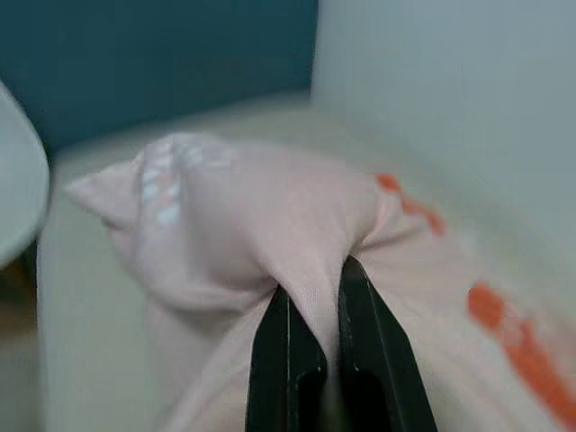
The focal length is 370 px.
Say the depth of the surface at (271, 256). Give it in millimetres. Along the camera's viewing axis, the surface at (271, 256) is 87 mm out.
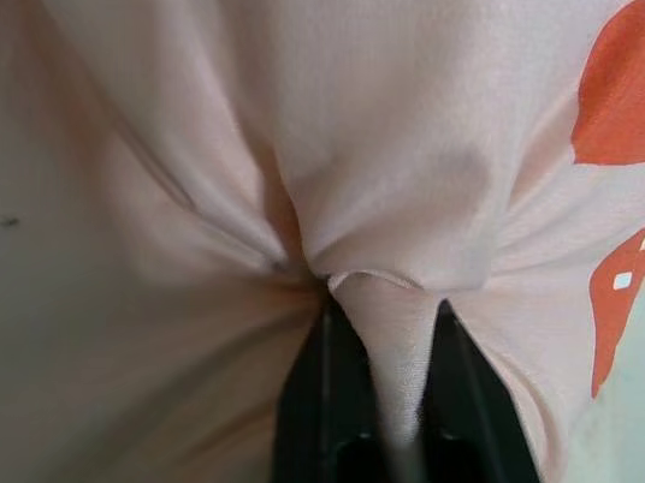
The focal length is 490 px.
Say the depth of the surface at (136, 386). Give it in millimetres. Along the camera's viewing axis, the surface at (136, 386) is 93 mm out.
